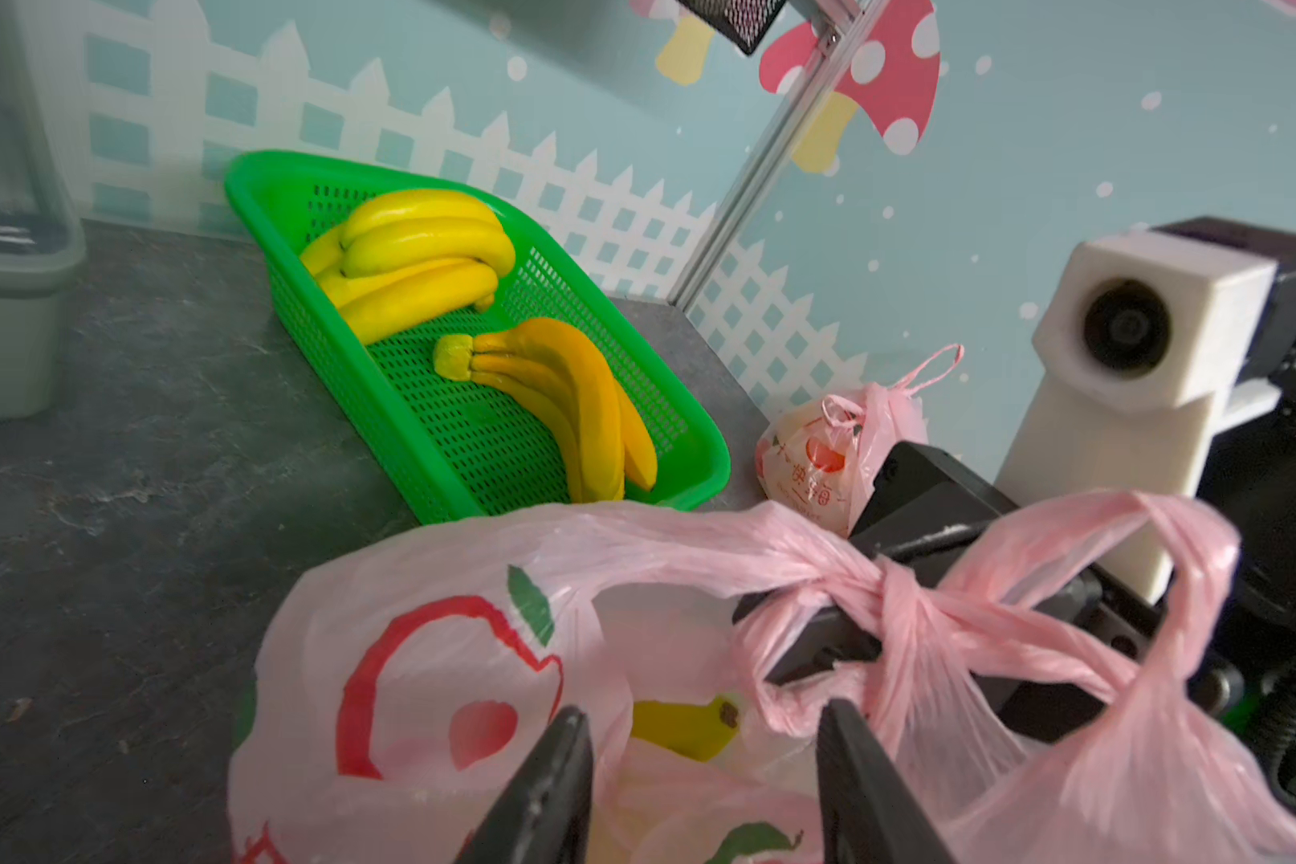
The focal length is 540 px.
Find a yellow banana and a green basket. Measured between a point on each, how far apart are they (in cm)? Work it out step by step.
Yellow banana: at (406, 242), depth ≈ 41.5 cm
Green basket: at (465, 452), depth ≈ 43.9 cm
Difference across the image ≈ 15.5 cm
Depth difference = 43.9 - 41.5 = 2.4 cm
Total distance = √(difference across the image² + depth difference²) = √(15.5² + 2.4²) = 15.7 cm
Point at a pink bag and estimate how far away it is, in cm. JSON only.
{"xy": [824, 449], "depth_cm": 57.7}
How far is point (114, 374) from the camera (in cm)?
32.4
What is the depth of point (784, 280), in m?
0.84
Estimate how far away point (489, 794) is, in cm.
11.9
